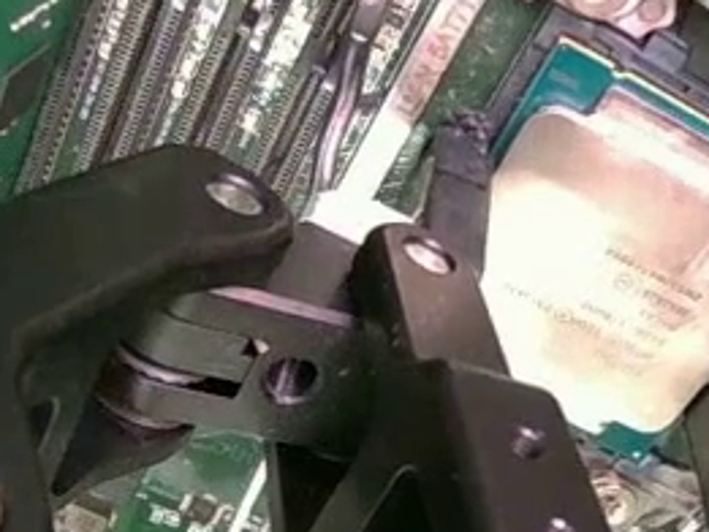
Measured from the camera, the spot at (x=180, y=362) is 10.5 centimeters away.
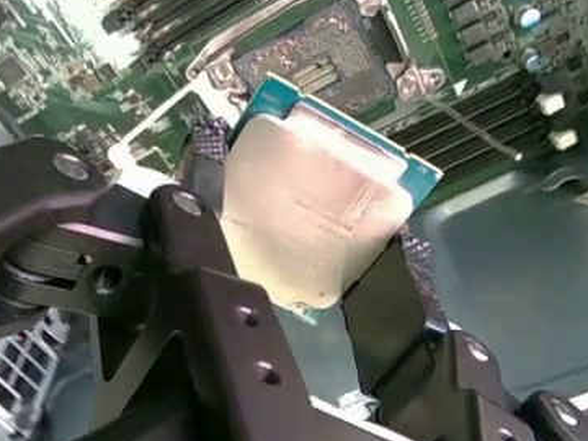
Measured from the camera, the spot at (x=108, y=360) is 10.3 centimeters away.
